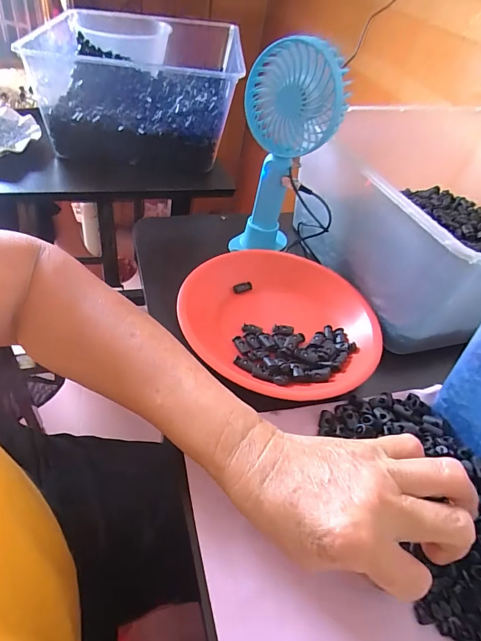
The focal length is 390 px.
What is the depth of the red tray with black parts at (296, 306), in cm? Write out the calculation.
Opposite edges: (179, 327), (381, 327)
Real span: about 20.5 cm
Span in the image = 381 - 179 = 202 px
Depth = focal length * real span / span in the image = 390 * 20.5 / 202 = 39.6 cm
